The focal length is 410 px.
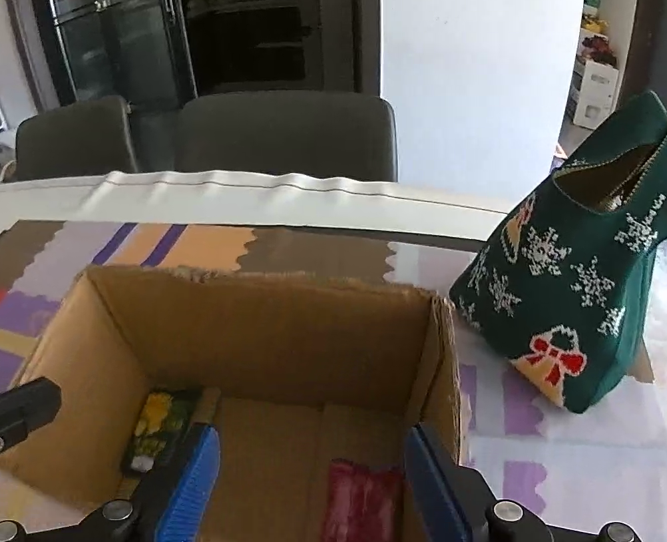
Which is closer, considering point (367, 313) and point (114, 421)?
point (367, 313)

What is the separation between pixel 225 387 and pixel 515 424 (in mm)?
245

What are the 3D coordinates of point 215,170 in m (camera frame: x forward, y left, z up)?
(0.630, 0.187, 0.166)

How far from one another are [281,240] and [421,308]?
0.983 feet

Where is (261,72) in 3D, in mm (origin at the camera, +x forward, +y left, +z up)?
(3071, 567, 1648)

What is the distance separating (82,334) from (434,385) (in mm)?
224

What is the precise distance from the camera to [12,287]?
17.86 inches

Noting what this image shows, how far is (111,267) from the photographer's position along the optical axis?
0.237m

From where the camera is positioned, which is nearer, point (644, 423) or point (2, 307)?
point (644, 423)

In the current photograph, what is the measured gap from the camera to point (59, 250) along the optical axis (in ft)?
1.664

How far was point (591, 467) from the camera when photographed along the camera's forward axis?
269 mm

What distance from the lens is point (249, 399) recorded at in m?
0.321

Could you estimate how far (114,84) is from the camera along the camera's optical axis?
1473 mm

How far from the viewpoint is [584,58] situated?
2.453 metres

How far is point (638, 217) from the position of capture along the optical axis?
22.5cm

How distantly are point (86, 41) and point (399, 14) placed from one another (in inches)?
50.96

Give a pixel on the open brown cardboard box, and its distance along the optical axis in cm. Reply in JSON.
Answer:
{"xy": [239, 341], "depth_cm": 26.7}

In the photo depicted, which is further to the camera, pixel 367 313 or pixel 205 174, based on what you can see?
pixel 205 174
